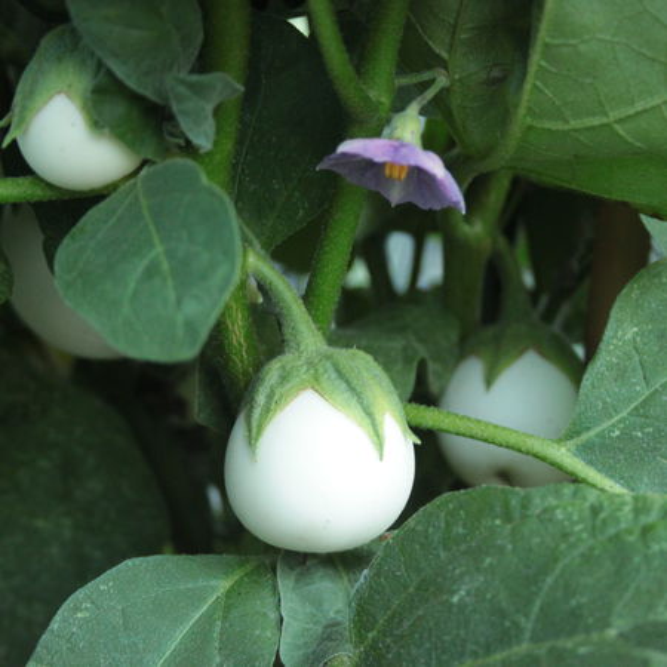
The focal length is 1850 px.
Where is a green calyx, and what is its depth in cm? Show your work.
Location: (332, 386)
Edges: (252, 386), (397, 396)
Apparent span = √((397 − 252)² + (396 − 386)²) = 145 px
Physical span ≈ 3.8 cm
Distance from the camera = focal length × physical span ÷ apparent span = 1850 × 3.8 ÷ 145 = 48.5 cm
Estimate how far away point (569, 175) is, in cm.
55.0
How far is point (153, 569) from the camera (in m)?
0.520
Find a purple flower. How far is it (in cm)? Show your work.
Location: (396, 172)
Edges: (325, 157), (461, 194)
Apparent span = √((461 − 325)² + (194 − 157)²) = 141 px
Physical span ≈ 3.8 cm
Distance from the camera = focal length × physical span ÷ apparent span = 1850 × 3.8 ÷ 141 = 49.9 cm
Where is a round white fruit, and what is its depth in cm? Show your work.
Location: (317, 478)
Edges: (226, 475), (412, 480)
Apparent span = √((412 − 226)² + (480 − 475)²) = 186 px
Physical span ≈ 4.9 cm
Distance from the camera = focal length × physical span ÷ apparent span = 1850 × 4.9 ÷ 186 = 48.7 cm
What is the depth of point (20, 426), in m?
0.719
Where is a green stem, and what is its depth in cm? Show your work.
Location: (509, 442)
Edges: (405, 406), (624, 489)
Apparent span = √((624 − 405)² + (489 − 406)²) = 234 px
Physical span ≈ 6.6 cm
Distance from the camera = focal length × physical span ÷ apparent span = 1850 × 6.6 ÷ 234 = 52.2 cm
